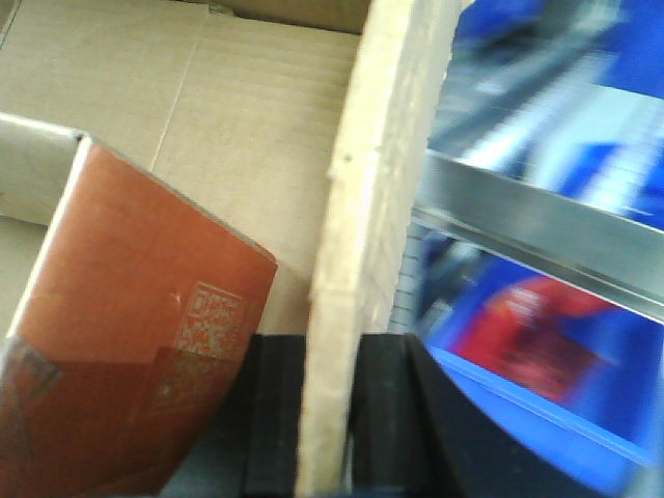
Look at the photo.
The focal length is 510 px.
Q: Distance of the spot at [478, 190] from the lens? Use a full sentence.
A: Relative to the camera, the spot at [478, 190] sits at a depth of 55.8 centimetres.
Q: Distance from camera: which is greater, the spot at [83, 477] or the spot at [205, 155]? Use a full sentence.
A: When the spot at [83, 477] and the spot at [205, 155] are compared by camera distance, the farther is the spot at [205, 155].
Q: Give the depth of the orange-red packet at [136, 342] relative to the camera. Use a full sentence.
A: The orange-red packet at [136, 342] sits 11.9 centimetres from the camera.
Q: In terms of depth, which comes first from the camera: the spot at [118, 171] or the spot at [282, 32]? Use a full sentence.
A: When the spot at [118, 171] and the spot at [282, 32] are compared by distance to the camera, the closer is the spot at [118, 171].
Q: How much distance separates the camera from the spot at [402, 73]? Use a full sentence.
A: The scene depth at the spot at [402, 73] is 9.2 centimetres.
Q: Tell me how far into the scene the spot at [194, 242] sits, measured from the camera. Use a full sentence.
A: Relative to the camera, the spot at [194, 242] sits at a depth of 12.7 centimetres.
Q: Judging from the image, how far is the orange-red packet at [136, 342] from the spot at [205, 155]? Use a full sentence.
A: Measured point to point, the orange-red packet at [136, 342] and the spot at [205, 155] are 19.5 centimetres apart.
Q: distance from the spot at [282, 32] to the spot at [83, 477]? Use a full sentence.
A: Measured point to point, the spot at [282, 32] and the spot at [83, 477] are 26.3 centimetres apart.
